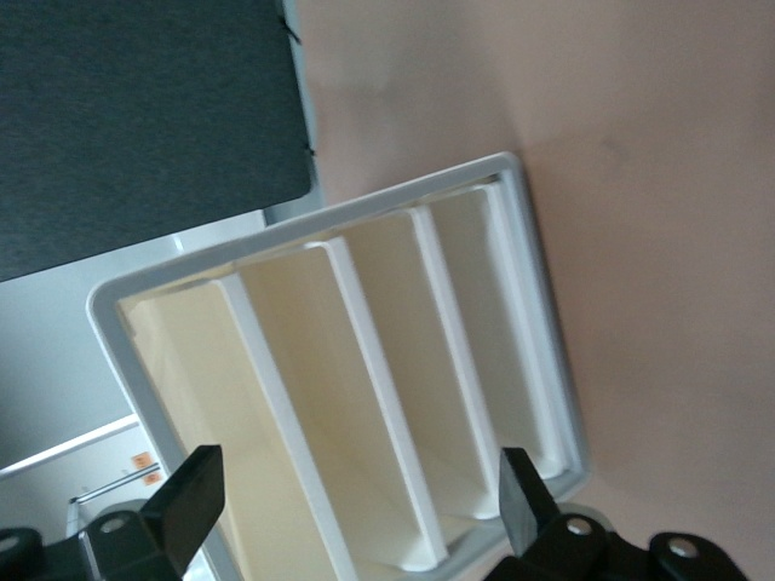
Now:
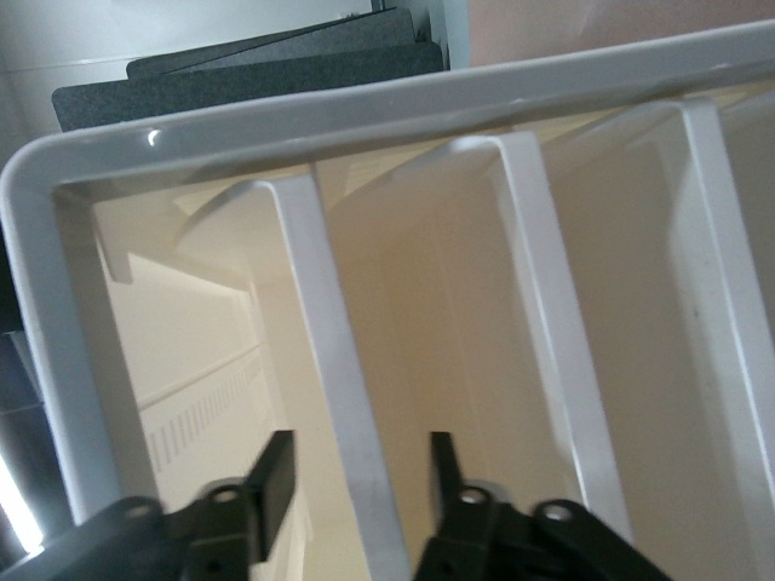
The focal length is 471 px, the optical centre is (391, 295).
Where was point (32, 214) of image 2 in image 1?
[105, 318]
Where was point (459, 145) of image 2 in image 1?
[307, 246]
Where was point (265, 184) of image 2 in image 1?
[216, 281]
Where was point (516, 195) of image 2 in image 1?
[337, 268]
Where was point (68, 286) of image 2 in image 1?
[128, 348]
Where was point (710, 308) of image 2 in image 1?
[439, 300]
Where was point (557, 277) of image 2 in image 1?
[359, 304]
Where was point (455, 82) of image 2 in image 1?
[302, 222]
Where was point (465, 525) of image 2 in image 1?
on the gripper
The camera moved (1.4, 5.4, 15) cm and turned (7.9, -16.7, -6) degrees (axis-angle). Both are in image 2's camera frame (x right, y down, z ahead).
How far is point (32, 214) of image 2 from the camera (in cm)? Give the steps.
In image 1: (105, 318)
Lens distortion: small
Without the rotation = (105, 318) rotated by (-7.9, 16.7, 6) degrees = (263, 357)
Shift in x = 263 - 32 = 231 px
Pixels from centre = 263 - 391 = -128 px
Depth = (focal length * move right - pixels from centre * move ahead) / shift = (471 * 1.4 - (-128) * 15) / 231 = (659.4 - (-1920)) / 231 = 2579.4 / 231 = 11.2 cm
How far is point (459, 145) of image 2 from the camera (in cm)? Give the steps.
In image 1: (307, 246)
Lens distortion: small
Without the rotation = (307, 246) rotated by (-7.9, 16.7, 6) degrees = (448, 310)
Shift in y = 310 - 145 = 165 px
Pixels from centre = 310 - 295 = 15 px
Depth = (focal length * move down - pixels from centre * move ahead) / shift = (471 * 5.4 - 15 * 15) / 165 = (2543.4 - 225) / 165 = 2318.4 / 165 = 14.1 cm
